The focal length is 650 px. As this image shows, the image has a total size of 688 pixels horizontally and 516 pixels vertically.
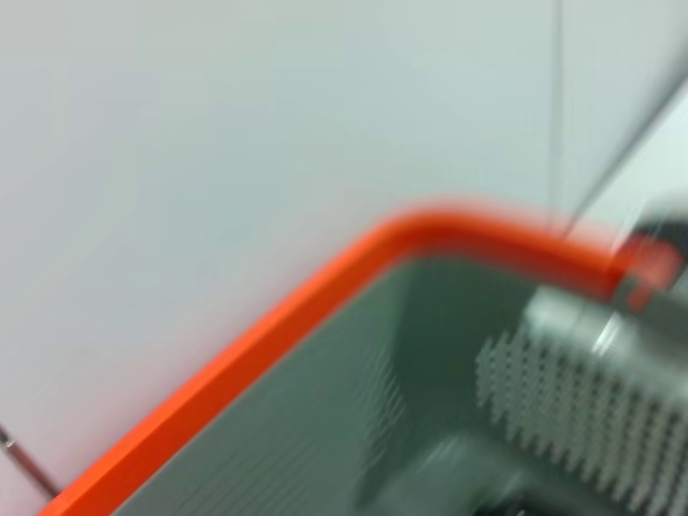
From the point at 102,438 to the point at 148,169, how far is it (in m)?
0.117

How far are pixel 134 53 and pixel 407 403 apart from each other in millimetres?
278

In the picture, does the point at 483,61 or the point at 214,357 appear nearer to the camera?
the point at 214,357

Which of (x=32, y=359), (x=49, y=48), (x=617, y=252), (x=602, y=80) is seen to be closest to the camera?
(x=49, y=48)

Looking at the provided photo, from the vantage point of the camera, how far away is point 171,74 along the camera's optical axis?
238 millimetres

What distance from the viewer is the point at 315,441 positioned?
36.5 cm

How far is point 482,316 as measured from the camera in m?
0.380

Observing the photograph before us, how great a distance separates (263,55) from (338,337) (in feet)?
0.479

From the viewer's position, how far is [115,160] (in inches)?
9.24

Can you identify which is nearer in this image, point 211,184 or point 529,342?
point 211,184

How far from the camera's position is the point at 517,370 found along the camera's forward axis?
0.394 metres

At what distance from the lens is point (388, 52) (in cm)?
32.3

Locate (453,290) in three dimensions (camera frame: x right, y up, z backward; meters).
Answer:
(0.066, -0.016, -0.373)

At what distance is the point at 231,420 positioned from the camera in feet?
1.001

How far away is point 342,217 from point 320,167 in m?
0.036

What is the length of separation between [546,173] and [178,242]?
33.5 cm

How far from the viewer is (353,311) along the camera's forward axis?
0.340 m

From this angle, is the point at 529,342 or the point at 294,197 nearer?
the point at 294,197

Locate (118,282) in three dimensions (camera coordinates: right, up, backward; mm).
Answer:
(-85, -8, -255)

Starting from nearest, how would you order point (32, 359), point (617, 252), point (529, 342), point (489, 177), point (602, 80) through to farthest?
point (32, 359)
point (617, 252)
point (529, 342)
point (489, 177)
point (602, 80)

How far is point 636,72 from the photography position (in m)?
0.575

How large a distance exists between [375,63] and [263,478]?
8.59 inches

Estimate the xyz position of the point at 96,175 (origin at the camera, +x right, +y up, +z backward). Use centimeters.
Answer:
(-8.5, 3.1, -23.2)
